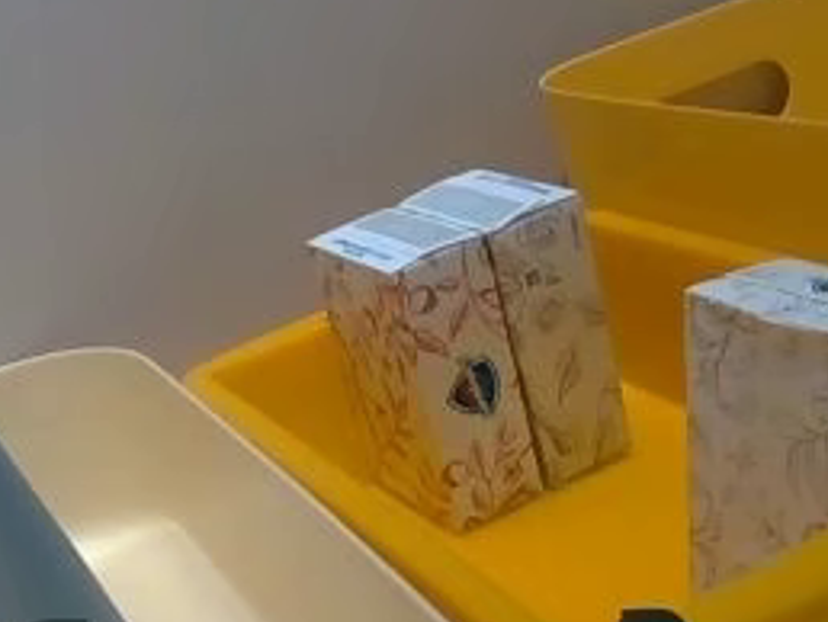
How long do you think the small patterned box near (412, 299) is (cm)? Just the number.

10.9

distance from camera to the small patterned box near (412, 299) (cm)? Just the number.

39.4

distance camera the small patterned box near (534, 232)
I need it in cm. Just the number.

40.2

